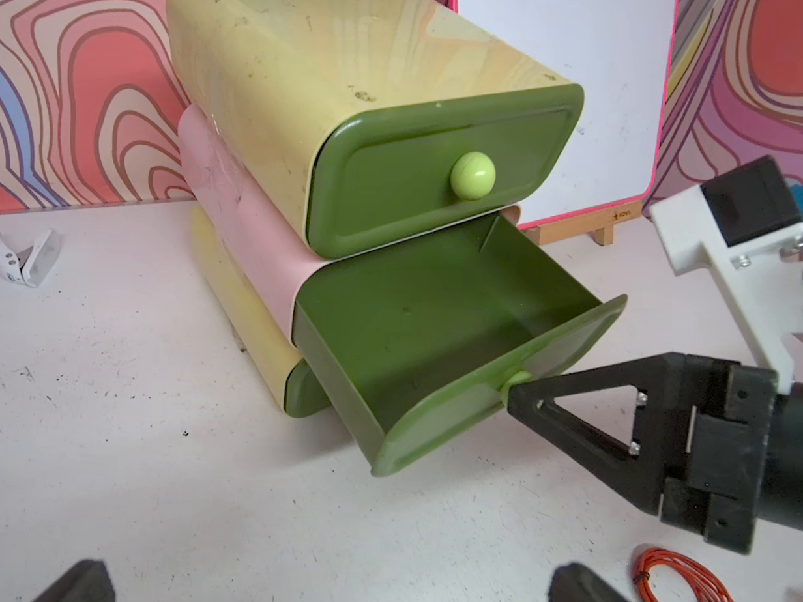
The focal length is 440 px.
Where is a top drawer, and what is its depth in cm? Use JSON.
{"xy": [353, 90], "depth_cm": 19.7}
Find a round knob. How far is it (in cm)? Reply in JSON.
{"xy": [475, 166], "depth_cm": 23.2}
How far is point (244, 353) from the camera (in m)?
0.38
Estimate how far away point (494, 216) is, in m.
0.35
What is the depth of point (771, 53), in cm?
55.7
